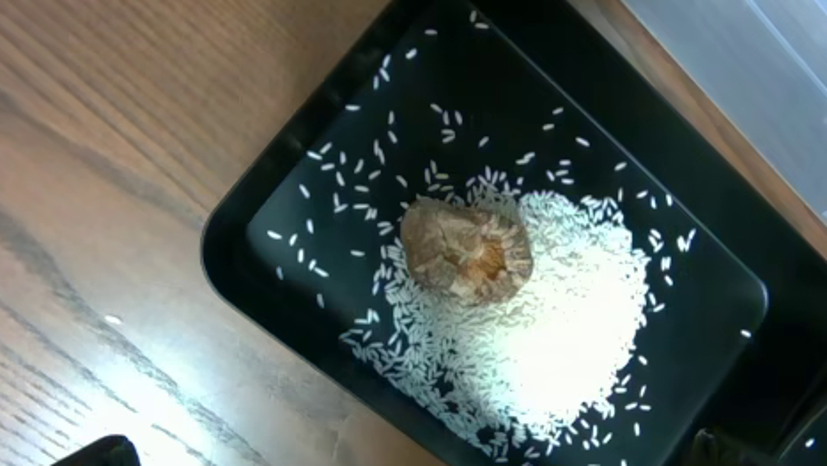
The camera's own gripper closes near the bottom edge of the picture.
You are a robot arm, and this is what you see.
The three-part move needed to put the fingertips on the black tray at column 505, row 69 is 4.6 cm to the right, 3.1 cm up and 22.4 cm forward.
